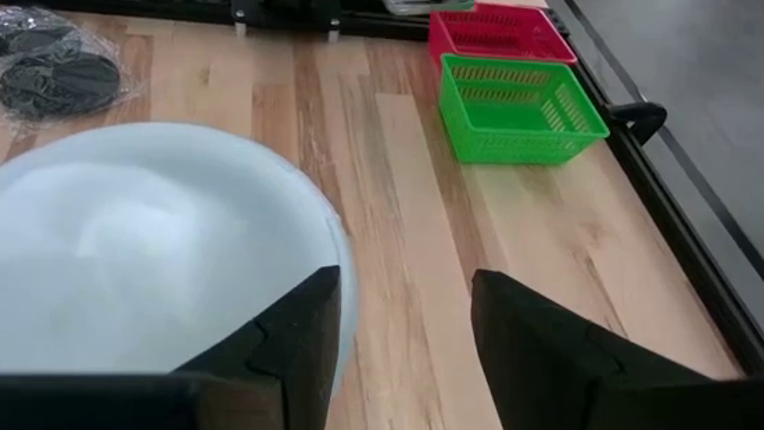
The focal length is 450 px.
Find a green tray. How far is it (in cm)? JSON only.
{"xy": [522, 118], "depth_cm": 52.3}
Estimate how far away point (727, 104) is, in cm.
237.1
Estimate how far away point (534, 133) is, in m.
0.425
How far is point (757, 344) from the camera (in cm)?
37.2
